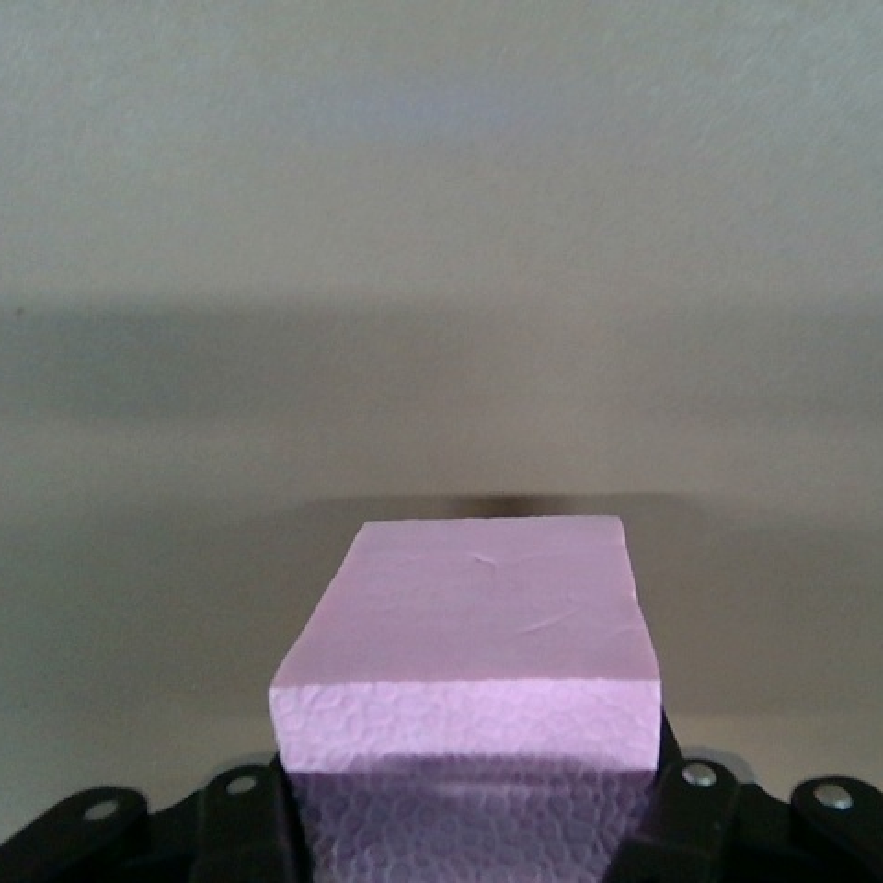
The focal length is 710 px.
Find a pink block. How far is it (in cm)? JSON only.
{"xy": [466, 690], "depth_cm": 10.7}
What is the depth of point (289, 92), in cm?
16.3
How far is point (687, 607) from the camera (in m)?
0.209
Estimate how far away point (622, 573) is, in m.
0.140
